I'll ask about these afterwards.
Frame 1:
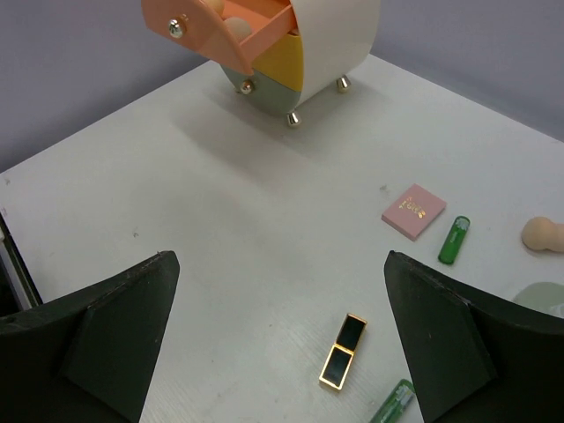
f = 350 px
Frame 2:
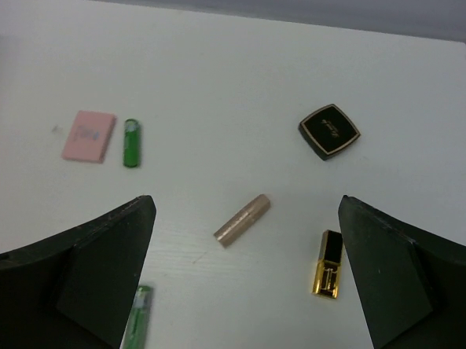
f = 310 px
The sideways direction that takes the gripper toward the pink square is left.
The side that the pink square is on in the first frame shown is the right.
